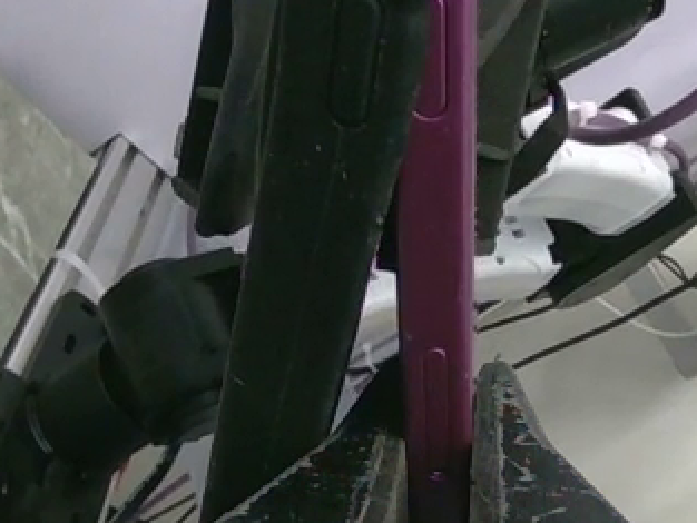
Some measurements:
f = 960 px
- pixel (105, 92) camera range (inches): 30.4
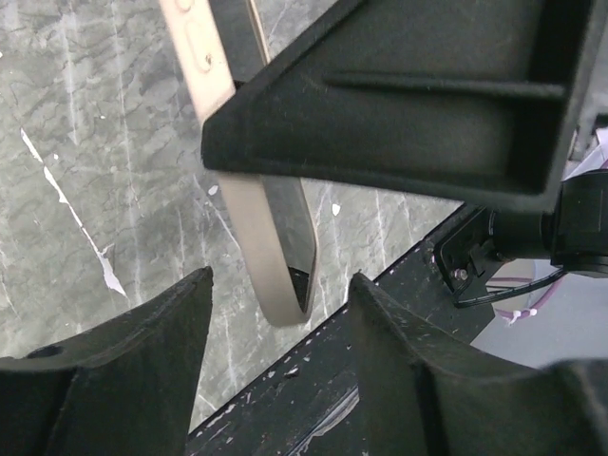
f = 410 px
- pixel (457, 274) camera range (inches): 15.9
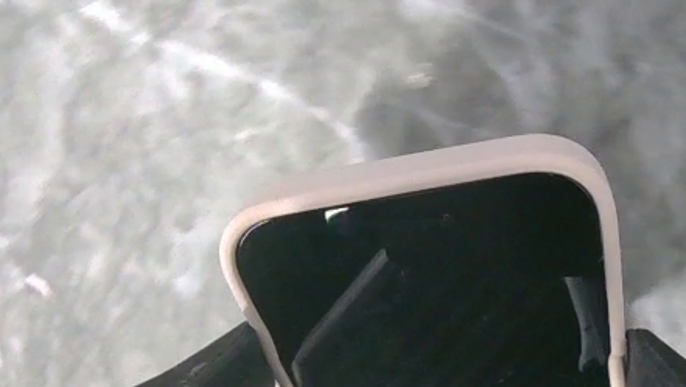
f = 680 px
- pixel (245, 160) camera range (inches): 7.1
